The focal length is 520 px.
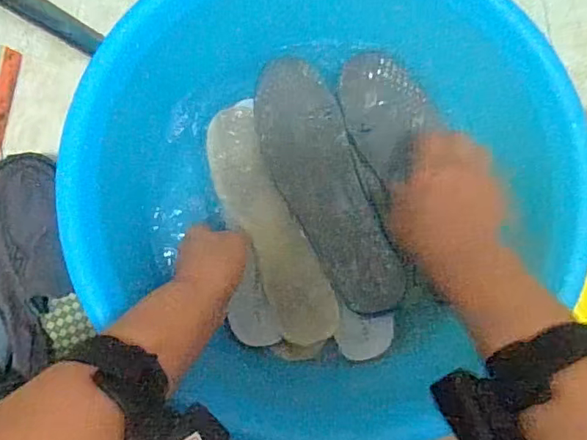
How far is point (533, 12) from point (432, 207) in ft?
1.165

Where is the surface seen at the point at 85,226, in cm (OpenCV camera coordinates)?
(-16.6, 0.6, 40.9)

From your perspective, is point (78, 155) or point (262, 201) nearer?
point (78, 155)

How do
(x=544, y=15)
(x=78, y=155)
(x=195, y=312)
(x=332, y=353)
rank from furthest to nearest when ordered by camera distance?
1. (x=544, y=15)
2. (x=332, y=353)
3. (x=78, y=155)
4. (x=195, y=312)

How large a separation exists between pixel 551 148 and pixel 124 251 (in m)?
0.370

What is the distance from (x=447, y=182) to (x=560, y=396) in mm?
164

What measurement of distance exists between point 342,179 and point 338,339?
6.22 inches

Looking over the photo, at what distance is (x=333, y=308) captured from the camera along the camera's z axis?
513mm

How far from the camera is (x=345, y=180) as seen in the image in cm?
52.5

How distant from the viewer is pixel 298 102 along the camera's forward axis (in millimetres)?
522

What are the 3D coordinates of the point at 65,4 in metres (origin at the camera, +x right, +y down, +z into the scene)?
(-0.251, -0.237, 0.567)

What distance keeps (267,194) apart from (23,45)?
1.037 ft

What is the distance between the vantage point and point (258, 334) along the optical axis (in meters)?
0.502

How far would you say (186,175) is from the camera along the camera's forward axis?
0.491 meters

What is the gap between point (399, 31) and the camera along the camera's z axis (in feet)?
1.660

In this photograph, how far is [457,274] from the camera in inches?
14.02

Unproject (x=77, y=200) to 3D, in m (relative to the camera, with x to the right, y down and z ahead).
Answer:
(-0.171, -0.015, 0.404)

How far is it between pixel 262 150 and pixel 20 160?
231mm

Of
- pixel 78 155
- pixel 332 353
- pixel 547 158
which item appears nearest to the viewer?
pixel 78 155

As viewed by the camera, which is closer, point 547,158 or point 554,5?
point 547,158

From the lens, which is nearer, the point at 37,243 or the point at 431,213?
the point at 431,213

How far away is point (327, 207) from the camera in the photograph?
52.5cm

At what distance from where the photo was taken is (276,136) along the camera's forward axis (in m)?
0.521
